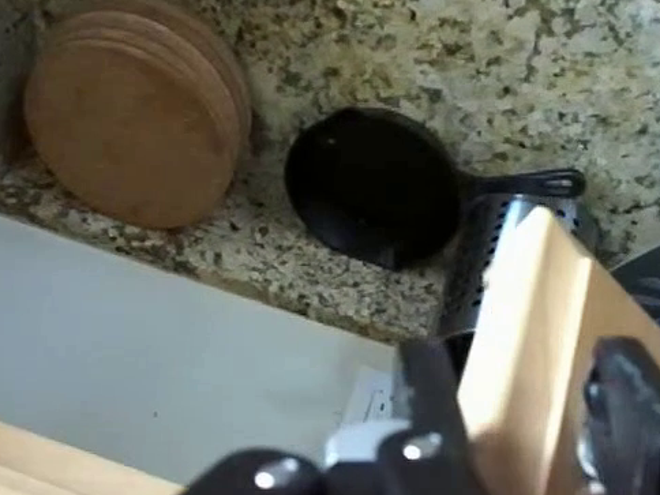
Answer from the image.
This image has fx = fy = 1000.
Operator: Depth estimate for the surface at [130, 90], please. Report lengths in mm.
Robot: 785
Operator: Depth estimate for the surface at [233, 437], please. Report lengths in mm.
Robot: 769
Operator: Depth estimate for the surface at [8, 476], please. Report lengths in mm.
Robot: 352
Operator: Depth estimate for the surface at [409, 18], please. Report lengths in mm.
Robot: 768
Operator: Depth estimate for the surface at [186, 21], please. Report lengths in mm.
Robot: 795
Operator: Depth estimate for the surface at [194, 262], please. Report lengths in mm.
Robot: 869
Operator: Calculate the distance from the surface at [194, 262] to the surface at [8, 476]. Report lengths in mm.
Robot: 521
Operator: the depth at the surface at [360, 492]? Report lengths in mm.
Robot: 124
